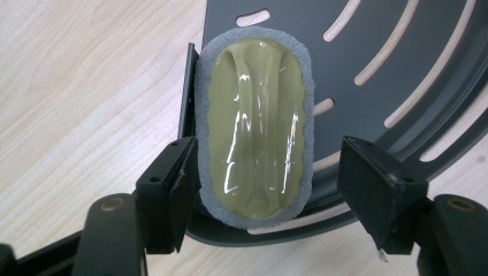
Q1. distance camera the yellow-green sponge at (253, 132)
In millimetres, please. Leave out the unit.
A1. 150

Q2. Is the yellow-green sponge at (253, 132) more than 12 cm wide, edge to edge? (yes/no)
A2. No

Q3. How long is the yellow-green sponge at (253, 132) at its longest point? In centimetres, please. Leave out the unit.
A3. 13.5

